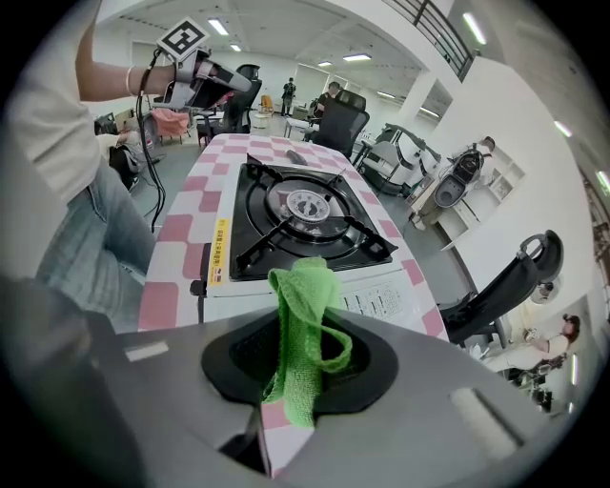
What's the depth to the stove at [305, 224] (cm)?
about 18.9 cm
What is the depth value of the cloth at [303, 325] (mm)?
about 82 mm
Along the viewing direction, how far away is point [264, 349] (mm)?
about 74 mm
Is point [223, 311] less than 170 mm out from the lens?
yep
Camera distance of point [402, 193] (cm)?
about 238.1 cm
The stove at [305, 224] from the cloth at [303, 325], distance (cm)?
about 13.0 cm
